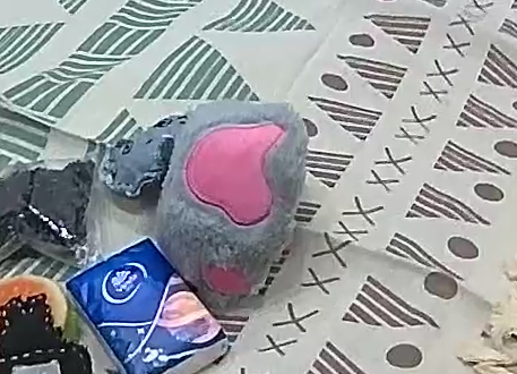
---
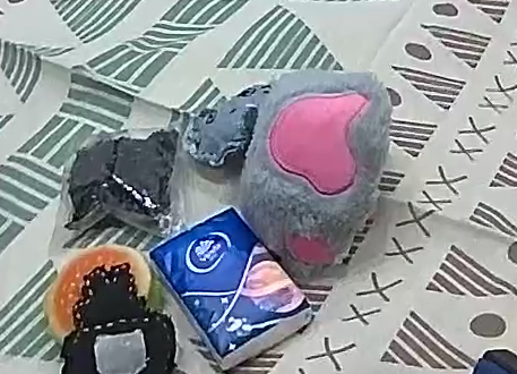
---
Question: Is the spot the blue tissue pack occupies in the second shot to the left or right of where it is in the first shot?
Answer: right

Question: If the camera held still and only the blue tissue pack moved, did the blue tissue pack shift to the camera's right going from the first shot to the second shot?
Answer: yes

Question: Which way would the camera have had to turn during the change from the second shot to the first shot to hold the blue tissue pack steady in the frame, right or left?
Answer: left

